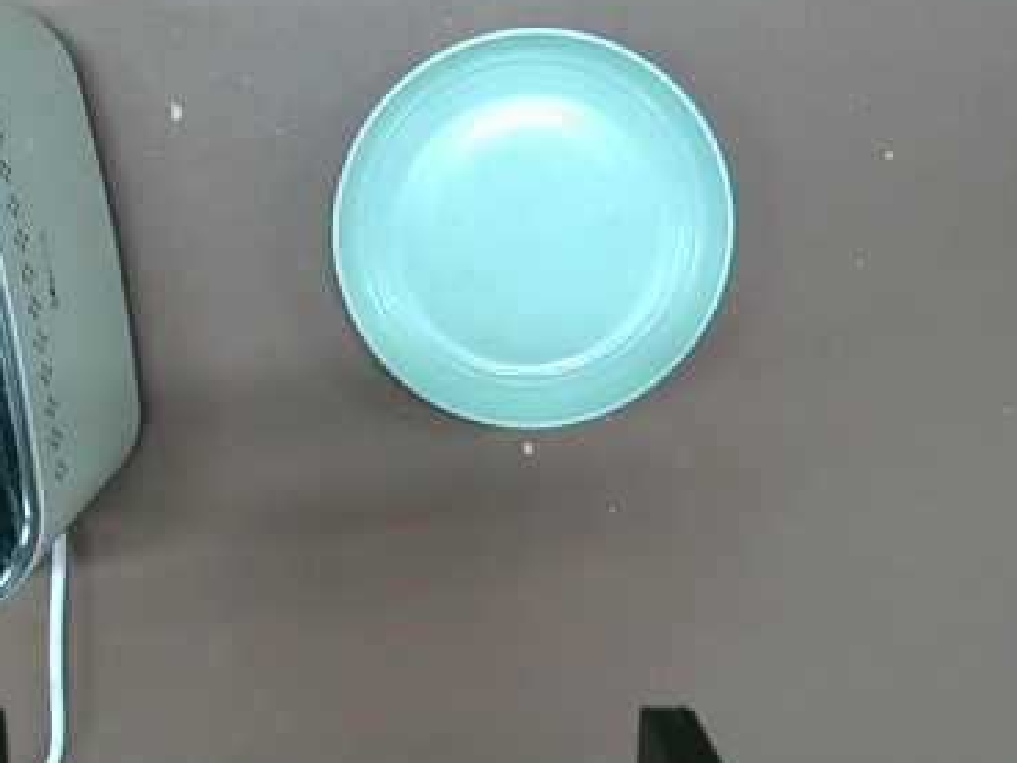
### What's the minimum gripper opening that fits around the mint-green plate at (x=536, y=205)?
197 millimetres

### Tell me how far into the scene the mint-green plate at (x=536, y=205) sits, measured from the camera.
542 millimetres

